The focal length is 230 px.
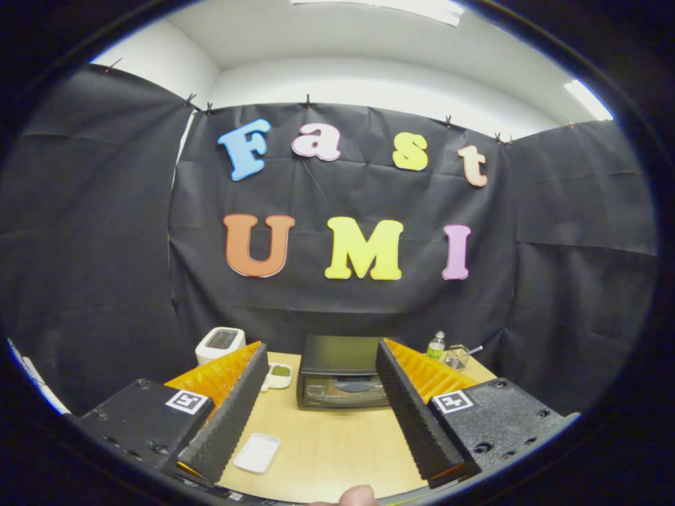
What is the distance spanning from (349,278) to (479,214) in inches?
32.56

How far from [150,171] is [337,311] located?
1.149m

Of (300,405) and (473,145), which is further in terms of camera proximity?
(473,145)

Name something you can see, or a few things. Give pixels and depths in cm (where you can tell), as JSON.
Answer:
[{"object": "square black-and-white marker", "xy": [189, 401], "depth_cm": 5.2}, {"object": "table", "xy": [325, 450]}, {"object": "toaster oven", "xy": [342, 379], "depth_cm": 48.2}, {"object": "dish", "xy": [278, 375], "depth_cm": 66.4}, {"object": "bottle", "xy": [436, 346], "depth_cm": 70.4}]

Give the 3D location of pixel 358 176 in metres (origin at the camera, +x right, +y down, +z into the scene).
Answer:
(0.105, -0.430, 1.056)

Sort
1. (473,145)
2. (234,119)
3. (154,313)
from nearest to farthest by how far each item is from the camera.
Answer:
(154,313) < (234,119) < (473,145)

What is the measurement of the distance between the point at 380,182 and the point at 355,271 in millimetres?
519

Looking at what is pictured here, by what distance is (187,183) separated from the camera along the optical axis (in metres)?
0.879

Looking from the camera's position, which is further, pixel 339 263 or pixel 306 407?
pixel 339 263

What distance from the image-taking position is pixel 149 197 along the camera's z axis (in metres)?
0.698

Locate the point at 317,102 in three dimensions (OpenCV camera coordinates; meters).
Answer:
(-0.097, -0.981, 1.007)

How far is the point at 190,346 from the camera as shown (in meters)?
0.892

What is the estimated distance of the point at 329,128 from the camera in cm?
102.9

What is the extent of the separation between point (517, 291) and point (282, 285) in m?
1.304

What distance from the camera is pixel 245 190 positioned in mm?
988

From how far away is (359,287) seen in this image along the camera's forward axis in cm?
102.8

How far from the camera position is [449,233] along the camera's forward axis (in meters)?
1.065

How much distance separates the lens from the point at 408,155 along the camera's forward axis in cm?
107.7
